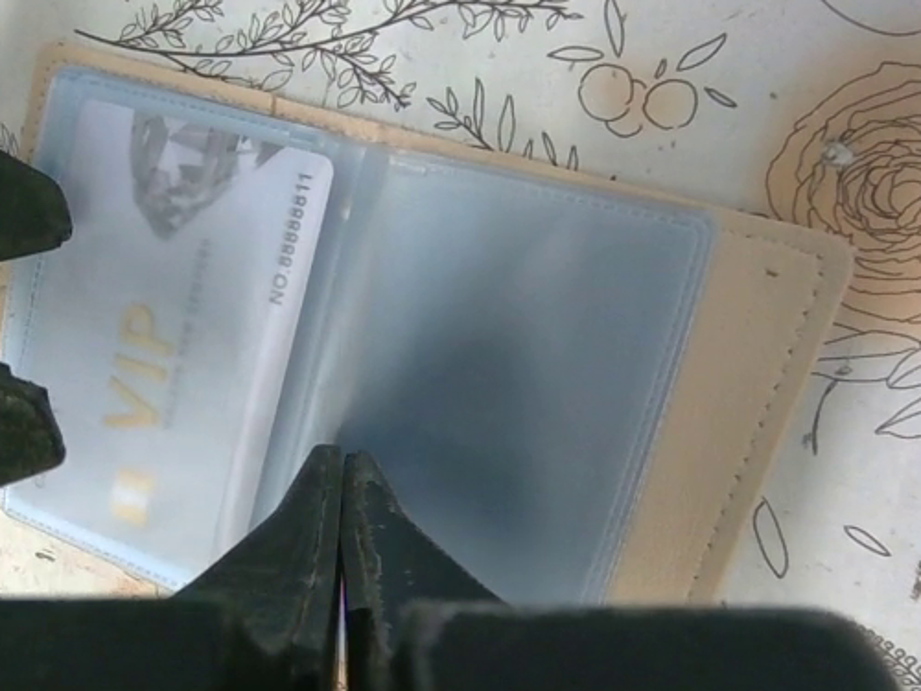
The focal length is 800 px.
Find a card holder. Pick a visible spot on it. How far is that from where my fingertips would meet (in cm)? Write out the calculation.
Where the fingertips would meet: at (344, 468), depth ≈ 14.9 cm
Card holder: at (463, 351), depth ≈ 14.2 cm
Forward = object depth - fingertip depth = 14.2 - 14.9 = -0.7 cm
Right of the fingertips ≈ 2.1 cm
Down from the fingertips ≈ -2.2 cm
Total distance = √(forward² + right² + down²) = √((-0.7)² + 2.1² + (-2.2)²) = 3.1 cm
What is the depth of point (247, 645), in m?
0.039
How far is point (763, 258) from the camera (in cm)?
12.6
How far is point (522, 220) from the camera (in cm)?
13.8
